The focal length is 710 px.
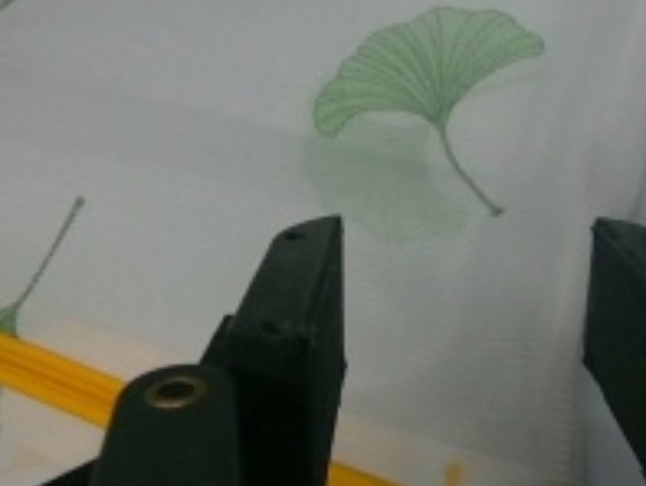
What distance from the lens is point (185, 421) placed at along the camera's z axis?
0.07 m

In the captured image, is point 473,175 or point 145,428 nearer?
point 145,428

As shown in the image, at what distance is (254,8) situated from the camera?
0.20 m

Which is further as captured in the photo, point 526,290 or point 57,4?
point 57,4

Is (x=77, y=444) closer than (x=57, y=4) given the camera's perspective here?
Yes

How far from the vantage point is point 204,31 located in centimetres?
20.4

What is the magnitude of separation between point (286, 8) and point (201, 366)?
0.14 meters

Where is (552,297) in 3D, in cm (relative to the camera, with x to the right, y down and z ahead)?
(4.6, 1.1, 13.9)

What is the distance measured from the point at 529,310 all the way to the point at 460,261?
0.02 meters

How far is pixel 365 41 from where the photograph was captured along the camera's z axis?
18.5 cm

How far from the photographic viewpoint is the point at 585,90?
0.523 feet

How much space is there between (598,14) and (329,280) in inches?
4.73

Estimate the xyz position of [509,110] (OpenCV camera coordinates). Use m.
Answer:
(0.044, -0.031, 0.162)

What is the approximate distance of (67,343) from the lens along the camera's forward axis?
0.554ft

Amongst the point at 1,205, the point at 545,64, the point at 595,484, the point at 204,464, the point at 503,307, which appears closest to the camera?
the point at 204,464

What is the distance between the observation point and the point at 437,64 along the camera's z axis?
0.17 metres

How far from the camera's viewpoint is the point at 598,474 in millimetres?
119

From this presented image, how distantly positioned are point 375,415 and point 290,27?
10.9 centimetres

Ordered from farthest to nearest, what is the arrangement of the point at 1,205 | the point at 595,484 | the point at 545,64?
the point at 1,205, the point at 545,64, the point at 595,484

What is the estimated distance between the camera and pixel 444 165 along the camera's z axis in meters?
0.16

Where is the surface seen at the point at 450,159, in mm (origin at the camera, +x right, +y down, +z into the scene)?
(30, -19, 161)

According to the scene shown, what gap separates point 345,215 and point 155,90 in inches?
2.81

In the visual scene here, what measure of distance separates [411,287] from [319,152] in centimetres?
4.3
